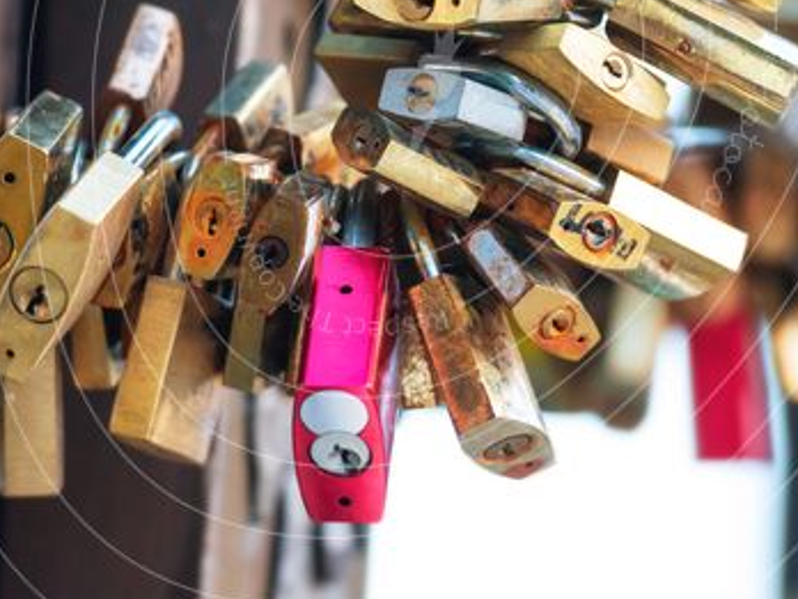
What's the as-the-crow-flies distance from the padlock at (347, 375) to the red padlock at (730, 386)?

roughly 214 millimeters

